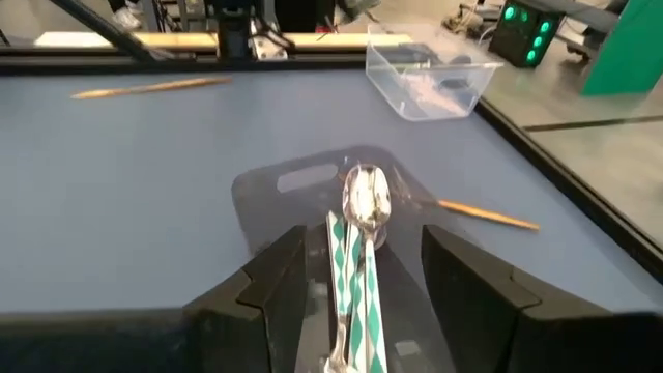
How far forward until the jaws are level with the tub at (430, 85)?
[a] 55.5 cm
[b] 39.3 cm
[b] 39.3 cm
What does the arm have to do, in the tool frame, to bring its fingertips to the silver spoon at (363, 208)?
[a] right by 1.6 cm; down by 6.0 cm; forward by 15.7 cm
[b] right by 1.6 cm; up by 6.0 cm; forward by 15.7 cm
[a] right by 1.6 cm; down by 6.0 cm; forward by 15.7 cm
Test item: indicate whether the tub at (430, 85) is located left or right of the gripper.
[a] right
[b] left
[a] right
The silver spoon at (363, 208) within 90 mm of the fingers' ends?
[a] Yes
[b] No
[b] No
